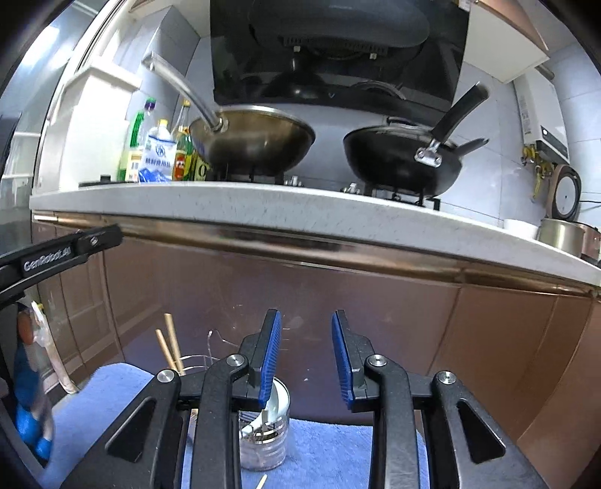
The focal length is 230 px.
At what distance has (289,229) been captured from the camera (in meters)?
0.249

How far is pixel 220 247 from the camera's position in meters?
0.265

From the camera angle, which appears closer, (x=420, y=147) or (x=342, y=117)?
(x=420, y=147)

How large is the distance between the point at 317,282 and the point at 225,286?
11.5 cm

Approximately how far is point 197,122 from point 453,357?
65.9 centimetres

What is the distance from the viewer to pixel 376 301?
26.4cm

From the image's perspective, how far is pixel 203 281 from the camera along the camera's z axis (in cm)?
27.7

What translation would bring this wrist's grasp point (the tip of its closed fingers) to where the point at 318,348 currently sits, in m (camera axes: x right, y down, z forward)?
(0.015, 0.083, 0.155)

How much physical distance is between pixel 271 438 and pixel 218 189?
278mm

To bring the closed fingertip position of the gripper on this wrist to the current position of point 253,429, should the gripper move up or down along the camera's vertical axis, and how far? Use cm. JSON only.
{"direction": "down", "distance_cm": 13.4}

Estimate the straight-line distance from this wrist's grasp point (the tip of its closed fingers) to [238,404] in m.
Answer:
0.071

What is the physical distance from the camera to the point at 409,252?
24.8 centimetres

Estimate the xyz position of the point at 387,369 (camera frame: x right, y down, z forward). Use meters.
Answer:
(0.029, 0.040, 0.072)

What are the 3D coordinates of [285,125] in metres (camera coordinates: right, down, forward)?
(-0.043, -0.272, 0.426)

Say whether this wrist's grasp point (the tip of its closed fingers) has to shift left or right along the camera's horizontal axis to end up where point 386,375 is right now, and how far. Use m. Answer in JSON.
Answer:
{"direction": "right", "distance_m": 0.026}

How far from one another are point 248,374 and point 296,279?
0.631 feet

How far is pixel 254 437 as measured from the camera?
177 millimetres

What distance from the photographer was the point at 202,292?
281mm

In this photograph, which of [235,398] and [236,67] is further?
[236,67]

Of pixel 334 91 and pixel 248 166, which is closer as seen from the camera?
pixel 248 166

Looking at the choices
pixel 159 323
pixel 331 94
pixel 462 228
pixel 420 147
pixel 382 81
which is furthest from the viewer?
pixel 331 94

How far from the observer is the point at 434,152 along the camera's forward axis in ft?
1.229

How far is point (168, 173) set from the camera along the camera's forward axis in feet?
1.823

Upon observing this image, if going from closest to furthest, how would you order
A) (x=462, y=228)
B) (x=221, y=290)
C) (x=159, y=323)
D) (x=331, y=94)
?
(x=462, y=228) → (x=221, y=290) → (x=159, y=323) → (x=331, y=94)

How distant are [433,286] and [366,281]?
89 mm

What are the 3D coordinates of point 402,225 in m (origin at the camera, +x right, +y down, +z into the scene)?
(0.104, -0.034, 0.235)

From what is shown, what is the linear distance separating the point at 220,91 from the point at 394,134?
2.244 ft
